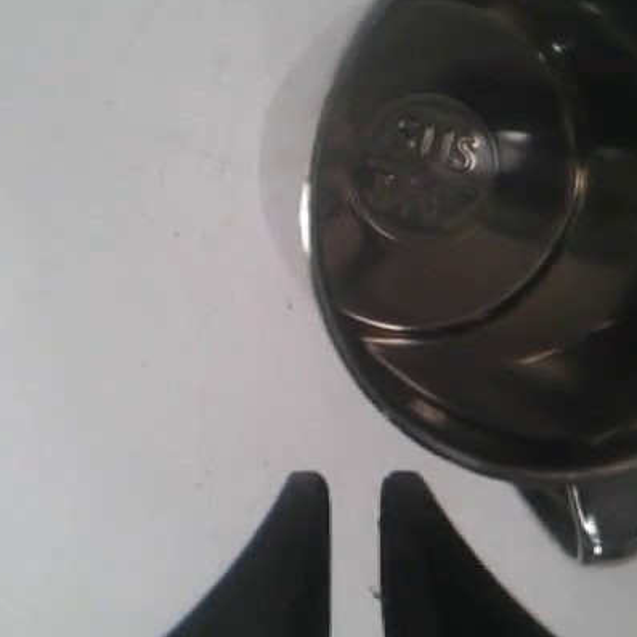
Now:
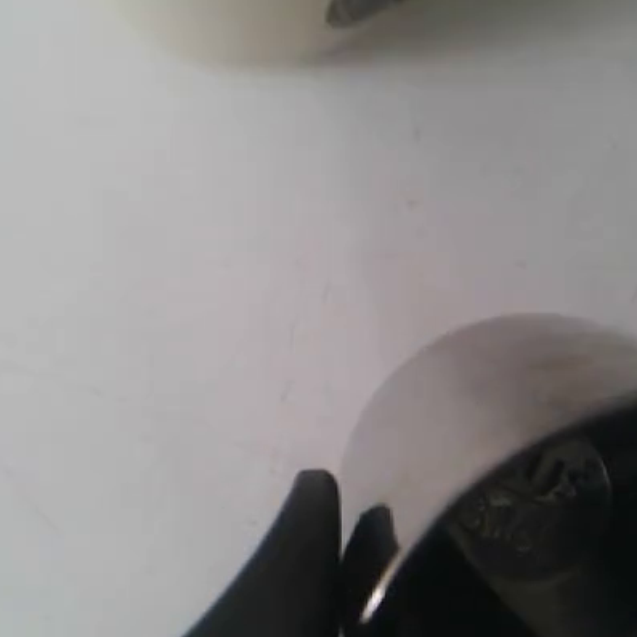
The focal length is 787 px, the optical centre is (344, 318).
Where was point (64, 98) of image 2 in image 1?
out of view
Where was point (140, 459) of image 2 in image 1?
[34, 152]
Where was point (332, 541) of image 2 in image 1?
on the gripper
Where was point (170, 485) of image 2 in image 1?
[77, 188]
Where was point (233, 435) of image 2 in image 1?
[156, 128]
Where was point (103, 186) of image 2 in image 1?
out of view
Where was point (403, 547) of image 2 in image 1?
on the gripper
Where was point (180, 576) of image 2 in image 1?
[95, 299]
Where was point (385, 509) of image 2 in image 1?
on the gripper
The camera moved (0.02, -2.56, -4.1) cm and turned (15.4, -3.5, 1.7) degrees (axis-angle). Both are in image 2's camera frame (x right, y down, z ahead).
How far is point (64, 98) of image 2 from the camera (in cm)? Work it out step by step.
Match in image 1: out of view, so can't triangulate
Depth by eye ≈ 21.5 cm
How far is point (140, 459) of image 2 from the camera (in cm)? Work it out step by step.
Match in image 1: (34, 152)
Lens distortion: small
Corrected for the turn = (34, 152) rotated by (-15.4, 3.5, -1.7) degrees = (92, 375)
Parallax in y = 375 − 459 = -84 px
Pixels from centre = 375 − 318 = 57 px
Depth = (focal length × move down − pixels from centre × move ahead) ÷ parallax = (787 × (-2.56) − 57 × (-4.1)) ÷ (-84) = (-2014.72 − (-233.7)) ÷ (-84) = -1781.02 ÷ (-84) = 21.2 cm
